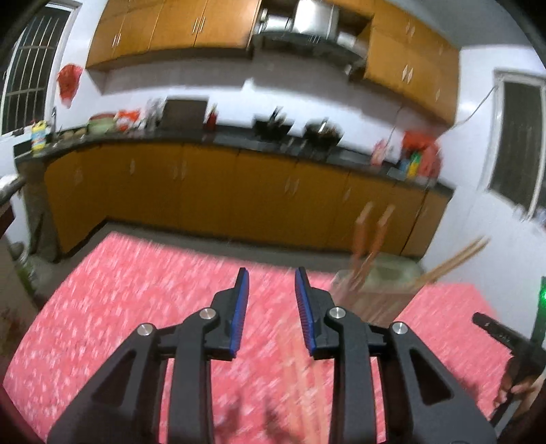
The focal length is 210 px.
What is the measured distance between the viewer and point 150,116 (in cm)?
150.1

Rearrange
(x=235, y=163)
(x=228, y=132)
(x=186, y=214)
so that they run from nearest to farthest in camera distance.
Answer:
(x=235, y=163), (x=186, y=214), (x=228, y=132)

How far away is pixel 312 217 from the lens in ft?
4.965

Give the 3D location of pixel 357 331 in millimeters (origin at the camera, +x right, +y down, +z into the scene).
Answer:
(31, 40, 65)

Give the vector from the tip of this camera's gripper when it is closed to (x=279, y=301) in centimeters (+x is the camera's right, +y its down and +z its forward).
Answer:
(1.4, 11.3, 24.7)

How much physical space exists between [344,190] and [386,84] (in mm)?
987

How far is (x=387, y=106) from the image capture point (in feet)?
5.337

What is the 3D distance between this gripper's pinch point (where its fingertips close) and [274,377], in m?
0.212

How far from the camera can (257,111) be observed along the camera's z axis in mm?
1661

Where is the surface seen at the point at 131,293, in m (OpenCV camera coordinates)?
(-0.255, 0.129, 0.302)

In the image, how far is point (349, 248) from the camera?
5.456ft

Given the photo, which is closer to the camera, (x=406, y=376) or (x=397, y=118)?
(x=406, y=376)

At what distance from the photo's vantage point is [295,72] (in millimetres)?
1504

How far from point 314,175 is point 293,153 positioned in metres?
0.209

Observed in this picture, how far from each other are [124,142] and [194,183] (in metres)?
0.654

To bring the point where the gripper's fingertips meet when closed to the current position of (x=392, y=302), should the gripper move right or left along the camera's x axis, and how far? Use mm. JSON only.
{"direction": "right", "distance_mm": 177}

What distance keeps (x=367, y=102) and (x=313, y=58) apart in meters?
0.671

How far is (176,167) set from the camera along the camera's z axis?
1.293 meters

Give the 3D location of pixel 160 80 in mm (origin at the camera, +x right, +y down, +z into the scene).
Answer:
(-1064, -1356, 1438)

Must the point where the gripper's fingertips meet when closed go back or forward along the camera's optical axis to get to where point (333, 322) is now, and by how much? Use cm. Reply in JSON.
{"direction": "back", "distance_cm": 5.8}

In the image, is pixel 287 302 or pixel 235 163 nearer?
pixel 287 302

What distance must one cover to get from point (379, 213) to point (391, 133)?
3.092ft

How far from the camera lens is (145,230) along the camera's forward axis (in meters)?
1.520

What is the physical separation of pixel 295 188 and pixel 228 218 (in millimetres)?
520

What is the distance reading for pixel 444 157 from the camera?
5.025 ft

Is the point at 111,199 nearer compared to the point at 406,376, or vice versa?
the point at 406,376

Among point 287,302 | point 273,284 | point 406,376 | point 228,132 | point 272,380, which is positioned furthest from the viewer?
point 228,132
